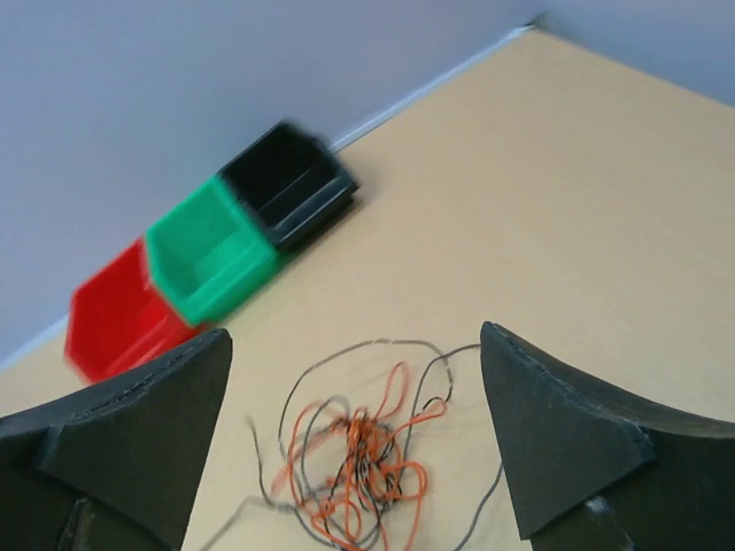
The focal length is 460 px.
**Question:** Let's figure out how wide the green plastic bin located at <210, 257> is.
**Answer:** My estimate is 12.1 cm.

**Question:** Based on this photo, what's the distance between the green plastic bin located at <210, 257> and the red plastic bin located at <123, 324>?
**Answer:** 14.6 cm or so.

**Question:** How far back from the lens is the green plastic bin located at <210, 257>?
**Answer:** It's 62.1 cm away.

